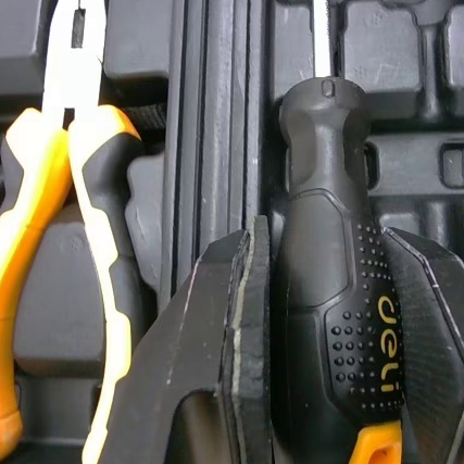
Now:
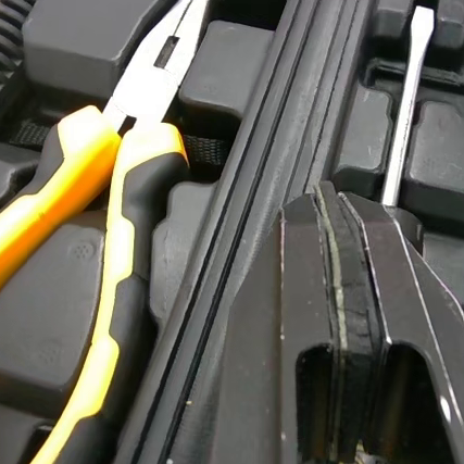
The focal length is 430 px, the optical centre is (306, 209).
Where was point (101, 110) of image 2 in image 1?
[39, 109]
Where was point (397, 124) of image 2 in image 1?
[315, 38]
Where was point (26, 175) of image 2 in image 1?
out of view
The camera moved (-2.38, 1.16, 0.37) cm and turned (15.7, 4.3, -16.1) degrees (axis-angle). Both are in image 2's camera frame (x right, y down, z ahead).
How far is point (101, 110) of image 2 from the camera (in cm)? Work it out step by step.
Same point in image 1: (39, 109)
Lens distortion: small
Without the rotation = (39, 109) rotated by (-15.7, -4.3, 16.1) degrees = (30, 151)
Disparity in x = 30 - 101 = -71 px
Pixels from centre = 30 - 306 = -276 px
Depth = (focal length · move right - pixels from centre · move ahead) / disparity = (430 · (-2.38) - (-276) · 0.37) / (-71) = (-1023.4 - (-102.12)) / (-71) = -921.28 / (-71) = 13.0 cm
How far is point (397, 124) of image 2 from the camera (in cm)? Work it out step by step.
Same point in image 1: (315, 38)
Lens distortion: small
Without the rotation = (315, 38) rotated by (-15.7, -4.3, 16.1) degrees = (312, 167)
Disparity in x = 312 - 397 = -85 px
Pixels from centre = 312 - 306 = 6 px
Depth = (focal length · move right - pixels from centre · move ahead) / disparity = (430 · (-2.38) - 6 · 0.37) / (-85) = (-1023.4 - 2.22) / (-85) = -1025.62 / (-85) = 12.1 cm
